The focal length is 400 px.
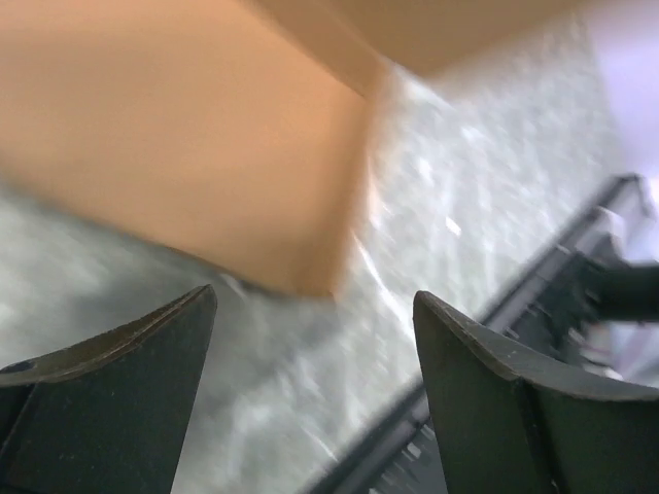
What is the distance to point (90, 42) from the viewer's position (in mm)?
158

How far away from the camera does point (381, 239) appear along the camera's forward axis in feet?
0.820

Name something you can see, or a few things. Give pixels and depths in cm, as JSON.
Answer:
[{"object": "box", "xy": [196, 134], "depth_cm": 18.2}]

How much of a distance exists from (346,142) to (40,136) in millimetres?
150

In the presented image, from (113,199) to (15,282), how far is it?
4.4 centimetres

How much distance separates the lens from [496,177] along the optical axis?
13.51 inches

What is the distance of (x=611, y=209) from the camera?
1.684 ft

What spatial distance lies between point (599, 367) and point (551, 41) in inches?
14.35

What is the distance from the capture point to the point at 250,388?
188 millimetres

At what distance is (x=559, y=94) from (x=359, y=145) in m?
0.331

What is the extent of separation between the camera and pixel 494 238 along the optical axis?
13.09 inches

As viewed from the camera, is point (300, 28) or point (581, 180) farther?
point (581, 180)

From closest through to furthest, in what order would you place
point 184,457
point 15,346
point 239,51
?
1. point 15,346
2. point 184,457
3. point 239,51

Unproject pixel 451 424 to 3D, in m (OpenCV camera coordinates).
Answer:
(0.032, 0.045, 0.103)

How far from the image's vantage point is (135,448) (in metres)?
0.091

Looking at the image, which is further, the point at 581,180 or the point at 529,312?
the point at 581,180

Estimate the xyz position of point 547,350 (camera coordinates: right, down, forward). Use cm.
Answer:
(19.7, 9.1, 35.9)

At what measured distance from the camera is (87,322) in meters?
0.149
